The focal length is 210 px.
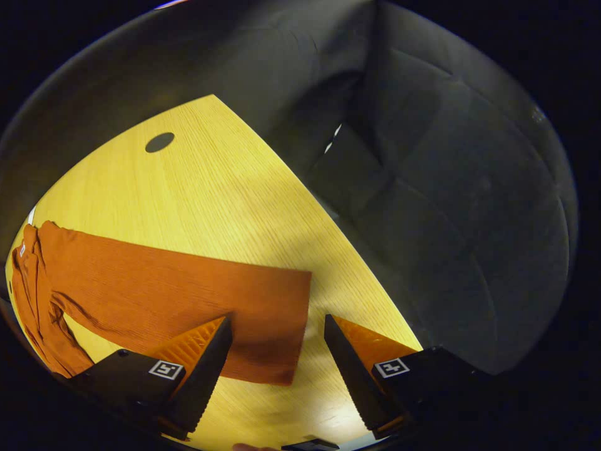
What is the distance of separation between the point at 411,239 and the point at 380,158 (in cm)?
25.6

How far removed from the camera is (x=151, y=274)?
0.490ft

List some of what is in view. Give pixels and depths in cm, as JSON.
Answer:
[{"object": "table", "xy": [228, 207], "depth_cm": 19.3}]

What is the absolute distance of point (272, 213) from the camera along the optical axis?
7.56 inches

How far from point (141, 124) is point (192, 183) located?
0.292 m

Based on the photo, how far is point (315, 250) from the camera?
178 mm

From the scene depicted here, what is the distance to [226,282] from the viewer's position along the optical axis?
0.514 ft

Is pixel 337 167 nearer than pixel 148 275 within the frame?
No

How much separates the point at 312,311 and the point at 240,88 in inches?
20.11

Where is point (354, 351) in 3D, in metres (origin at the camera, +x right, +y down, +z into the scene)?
(0.032, 0.077, 0.087)

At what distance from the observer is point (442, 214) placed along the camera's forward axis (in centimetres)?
37.8

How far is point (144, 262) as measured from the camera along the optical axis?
0.506 ft

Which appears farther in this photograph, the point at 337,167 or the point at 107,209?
the point at 337,167

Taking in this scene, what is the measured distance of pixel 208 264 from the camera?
6.38 inches

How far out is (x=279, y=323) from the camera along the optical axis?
14.4 cm

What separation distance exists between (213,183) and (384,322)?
9.38 inches

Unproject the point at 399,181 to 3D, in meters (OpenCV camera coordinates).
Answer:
(0.257, -0.126, 0.464)

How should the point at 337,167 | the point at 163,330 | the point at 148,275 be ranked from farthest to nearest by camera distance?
1. the point at 337,167
2. the point at 148,275
3. the point at 163,330
